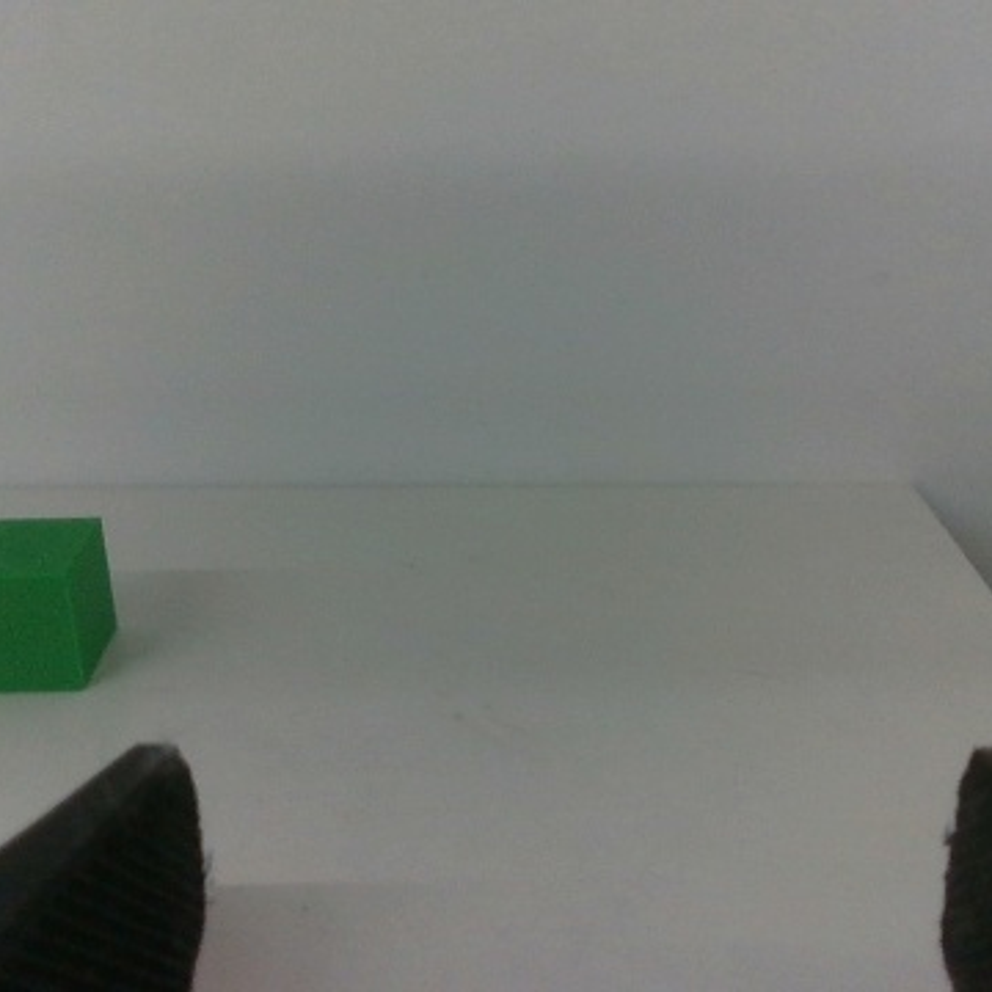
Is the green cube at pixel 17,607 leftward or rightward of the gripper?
Left.
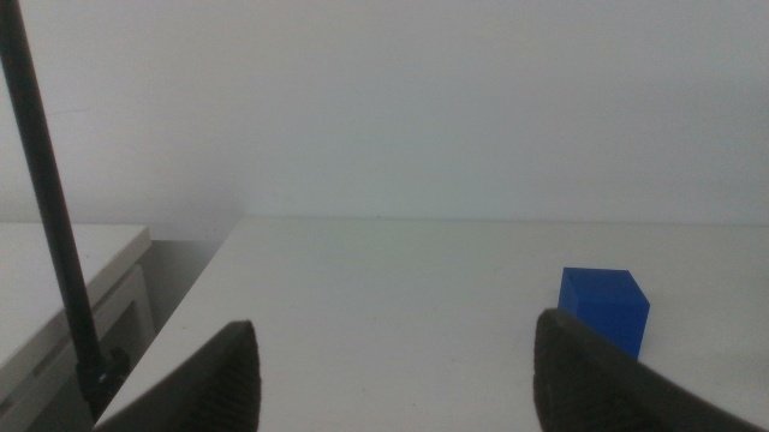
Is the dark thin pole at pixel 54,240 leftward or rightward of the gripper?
Left.
